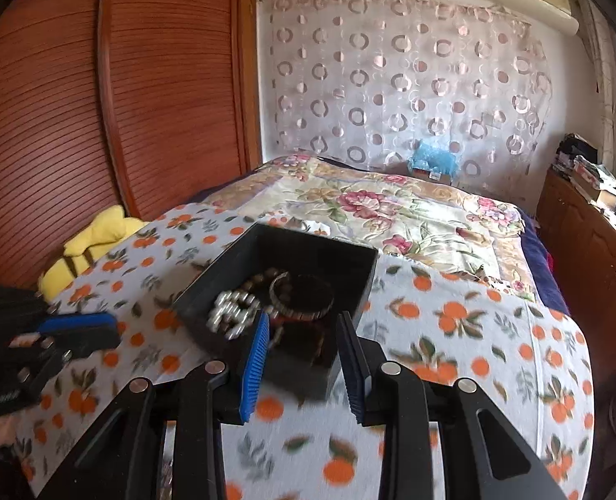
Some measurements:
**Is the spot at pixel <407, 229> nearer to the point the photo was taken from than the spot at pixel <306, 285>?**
no

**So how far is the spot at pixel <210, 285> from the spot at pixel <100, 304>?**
approximately 17.9 cm

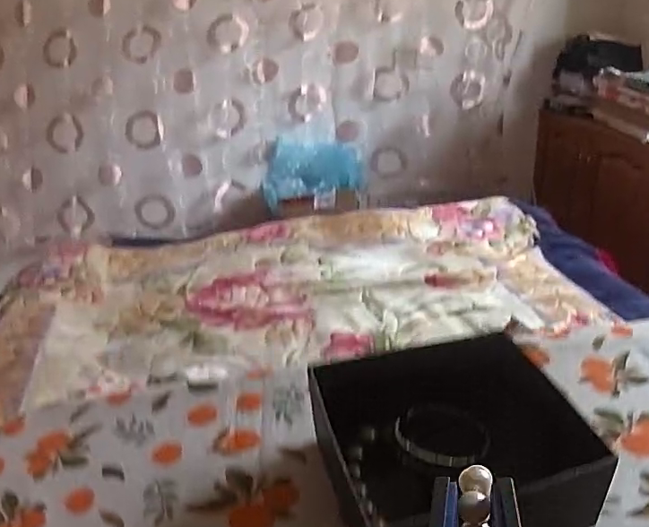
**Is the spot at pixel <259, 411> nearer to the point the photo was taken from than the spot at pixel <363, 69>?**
yes

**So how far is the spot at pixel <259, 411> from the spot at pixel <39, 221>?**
approximately 200.2 cm

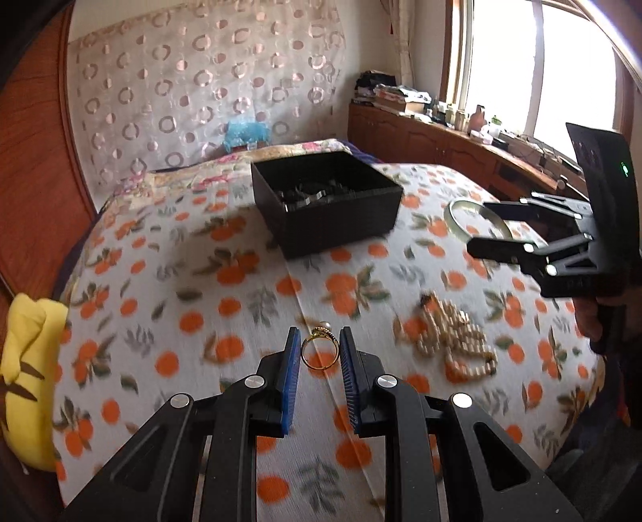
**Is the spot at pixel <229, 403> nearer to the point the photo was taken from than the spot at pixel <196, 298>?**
yes

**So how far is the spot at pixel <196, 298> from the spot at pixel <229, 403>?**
approximately 15.1 cm

